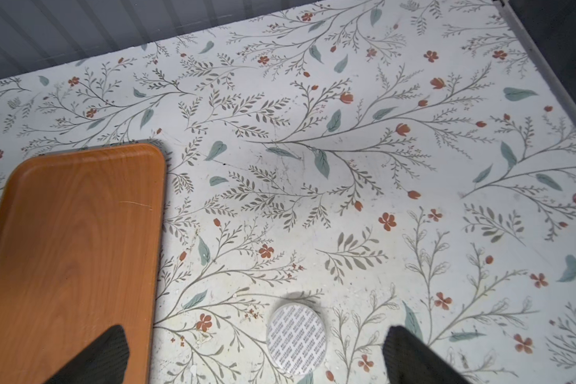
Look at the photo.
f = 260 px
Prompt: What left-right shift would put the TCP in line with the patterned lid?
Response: right: 3.1 cm

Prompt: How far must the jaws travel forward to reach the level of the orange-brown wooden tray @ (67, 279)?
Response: 15.7 cm

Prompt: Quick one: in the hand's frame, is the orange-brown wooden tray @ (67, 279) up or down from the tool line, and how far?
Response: down: 12.2 cm

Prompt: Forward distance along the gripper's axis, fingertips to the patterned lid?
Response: 9.5 cm

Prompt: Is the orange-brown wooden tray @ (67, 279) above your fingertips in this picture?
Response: yes

